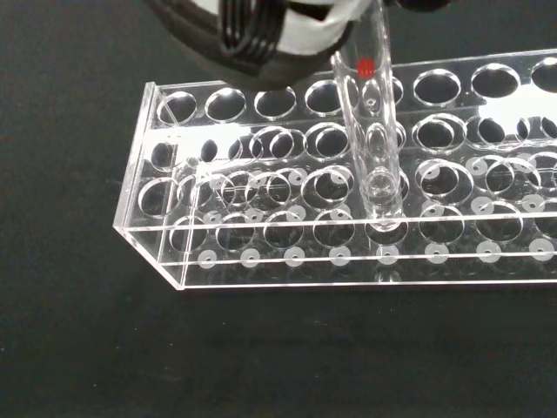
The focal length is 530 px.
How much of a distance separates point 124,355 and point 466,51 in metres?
0.264

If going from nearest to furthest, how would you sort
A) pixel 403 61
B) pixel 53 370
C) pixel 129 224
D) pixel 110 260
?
1. pixel 129 224
2. pixel 53 370
3. pixel 110 260
4. pixel 403 61

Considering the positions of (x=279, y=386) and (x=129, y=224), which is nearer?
(x=129, y=224)

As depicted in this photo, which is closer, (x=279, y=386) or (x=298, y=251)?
(x=279, y=386)

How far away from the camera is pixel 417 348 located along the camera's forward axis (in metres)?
0.248

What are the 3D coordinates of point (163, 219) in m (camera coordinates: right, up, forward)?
(-0.055, -0.005, 0.248)

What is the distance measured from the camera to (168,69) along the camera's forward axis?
37.0 centimetres

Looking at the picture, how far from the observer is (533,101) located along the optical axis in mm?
229

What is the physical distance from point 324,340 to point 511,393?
0.084 m

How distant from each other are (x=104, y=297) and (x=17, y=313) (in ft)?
0.167

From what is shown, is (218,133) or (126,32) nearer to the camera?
(218,133)

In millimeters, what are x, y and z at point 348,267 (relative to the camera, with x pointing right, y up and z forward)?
(35, -30, 272)

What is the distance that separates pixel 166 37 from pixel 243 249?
0.619ft

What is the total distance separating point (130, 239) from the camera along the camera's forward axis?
0.768 feet

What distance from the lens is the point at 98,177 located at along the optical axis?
0.335 meters

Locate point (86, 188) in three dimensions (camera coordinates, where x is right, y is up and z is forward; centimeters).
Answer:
(-12.1, 1.3, 33.2)

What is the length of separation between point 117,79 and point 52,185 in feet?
0.291

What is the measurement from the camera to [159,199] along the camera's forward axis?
25.2 centimetres

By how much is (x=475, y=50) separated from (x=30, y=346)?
12.05 inches

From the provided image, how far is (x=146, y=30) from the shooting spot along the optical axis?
0.395m

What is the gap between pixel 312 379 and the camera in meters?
0.250

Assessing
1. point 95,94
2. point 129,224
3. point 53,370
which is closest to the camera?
point 129,224

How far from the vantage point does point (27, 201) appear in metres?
0.336
